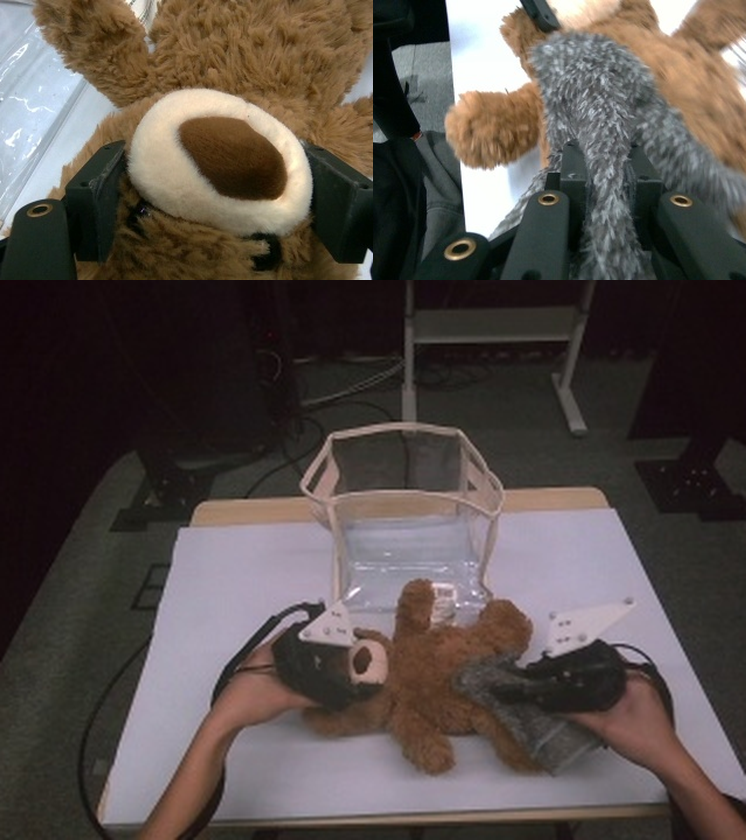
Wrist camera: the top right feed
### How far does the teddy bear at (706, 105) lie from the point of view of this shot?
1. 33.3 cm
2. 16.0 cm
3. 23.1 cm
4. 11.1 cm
4

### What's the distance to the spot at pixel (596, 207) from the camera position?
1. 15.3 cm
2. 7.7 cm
2

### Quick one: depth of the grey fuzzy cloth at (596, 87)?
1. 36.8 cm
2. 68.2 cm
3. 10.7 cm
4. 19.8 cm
3

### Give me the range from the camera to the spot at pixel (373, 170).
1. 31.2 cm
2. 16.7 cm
1

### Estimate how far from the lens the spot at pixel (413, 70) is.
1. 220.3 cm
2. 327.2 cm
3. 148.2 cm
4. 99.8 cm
3

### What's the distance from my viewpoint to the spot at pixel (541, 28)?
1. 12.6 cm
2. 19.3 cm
2

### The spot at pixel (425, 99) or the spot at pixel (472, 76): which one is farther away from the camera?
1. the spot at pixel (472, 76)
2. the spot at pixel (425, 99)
2

